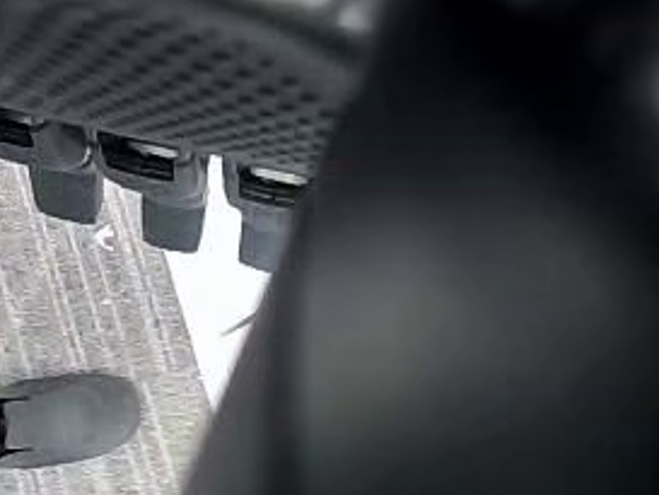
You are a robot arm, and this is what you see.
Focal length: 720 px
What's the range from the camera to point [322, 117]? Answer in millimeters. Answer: 72
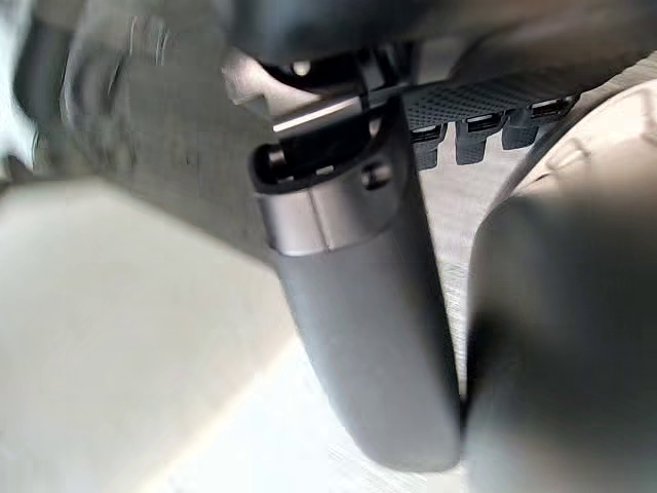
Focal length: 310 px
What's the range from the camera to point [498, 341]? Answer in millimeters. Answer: 76
